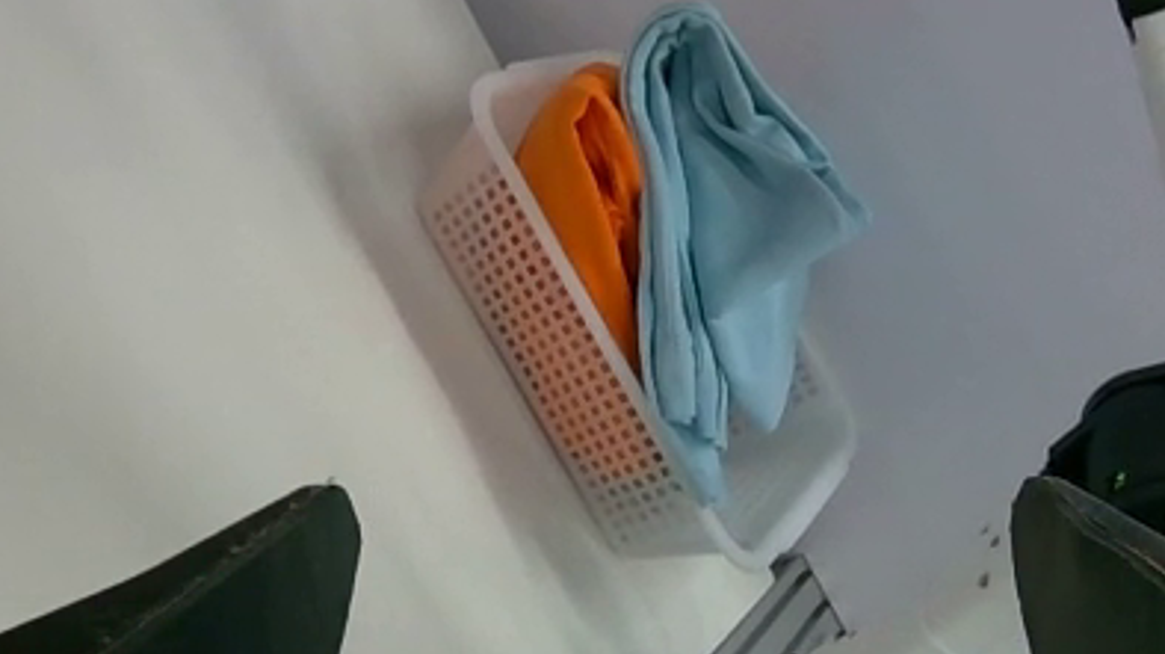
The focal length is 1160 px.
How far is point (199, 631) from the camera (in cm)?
10.5
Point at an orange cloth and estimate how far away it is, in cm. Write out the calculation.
Location: (589, 193)
Edges: (558, 84), (632, 371)
Span in the image = √((632 − 558)² + (371 − 84)²) = 296 px
Actual span ≈ 17.4 cm
Distance = focal length × actual span / span in the image = 1160 × 17.4 / 296 = 68.2 cm
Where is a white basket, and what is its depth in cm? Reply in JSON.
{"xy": [569, 374], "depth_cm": 72.2}
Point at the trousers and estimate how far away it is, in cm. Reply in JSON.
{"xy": [731, 226], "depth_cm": 70.4}
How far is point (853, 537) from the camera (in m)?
0.943
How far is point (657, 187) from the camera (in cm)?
67.8
